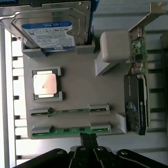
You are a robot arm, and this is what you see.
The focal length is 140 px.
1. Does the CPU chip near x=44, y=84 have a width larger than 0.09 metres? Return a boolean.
false
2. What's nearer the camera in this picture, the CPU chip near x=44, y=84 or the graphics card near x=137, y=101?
the graphics card
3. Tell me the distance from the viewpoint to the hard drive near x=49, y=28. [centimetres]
16.8 centimetres
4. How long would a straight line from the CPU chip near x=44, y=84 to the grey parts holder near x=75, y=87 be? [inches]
2.3 inches
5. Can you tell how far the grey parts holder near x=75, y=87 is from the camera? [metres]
0.269 metres
